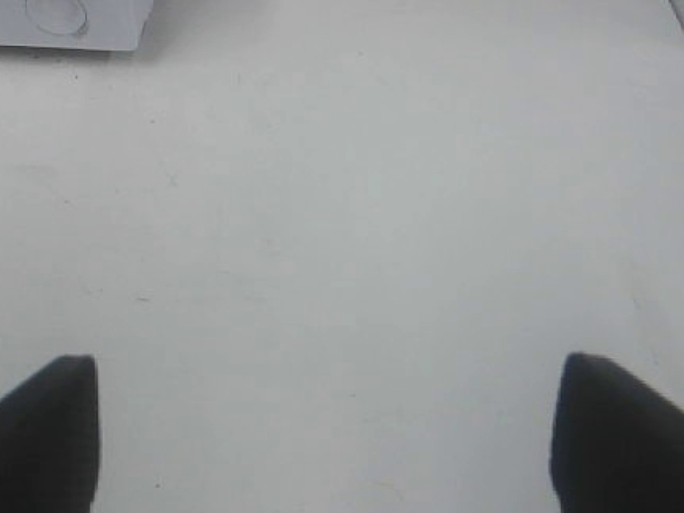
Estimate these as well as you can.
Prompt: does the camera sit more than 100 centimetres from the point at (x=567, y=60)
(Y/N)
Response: N

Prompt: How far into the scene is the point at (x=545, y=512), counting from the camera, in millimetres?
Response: Maybe 366 millimetres.

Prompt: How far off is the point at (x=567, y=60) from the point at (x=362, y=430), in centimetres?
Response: Looks like 31.9 centimetres.

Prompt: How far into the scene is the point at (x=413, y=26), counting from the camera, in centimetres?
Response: Its depth is about 56.5 centimetres.

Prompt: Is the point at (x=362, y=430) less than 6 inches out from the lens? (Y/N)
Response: N

